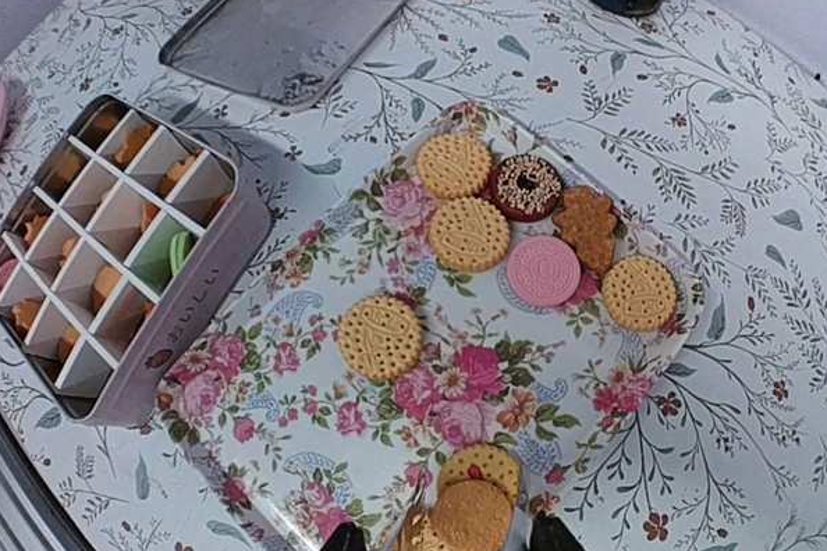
Between saying the pink box near <114, 192> is on the photo's right and saying it is on the photo's left, which is accurate, the first or the second?
the second
If the gripper visits the round tan cookie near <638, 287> and then comes home, is the outward part of the trip rightward as seen from the wrist camera?
yes
Would cropping away the left half of the photo leave the round tan cookie in it?
yes
